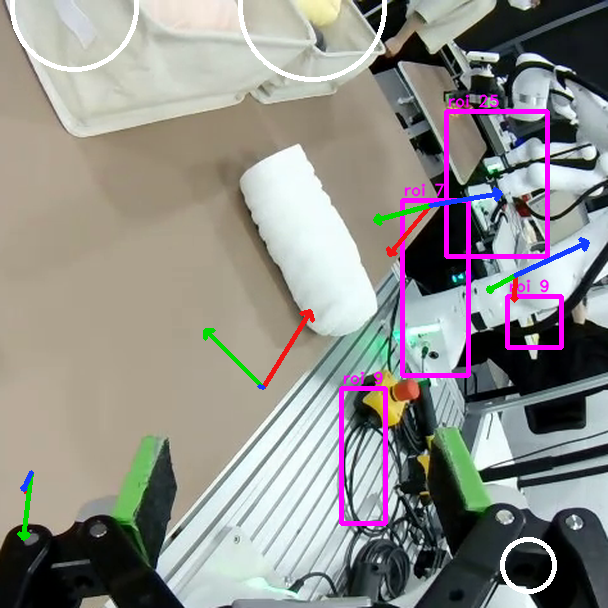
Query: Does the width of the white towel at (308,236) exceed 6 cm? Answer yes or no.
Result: Yes.
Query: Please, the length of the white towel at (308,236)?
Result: About 20.8 cm.
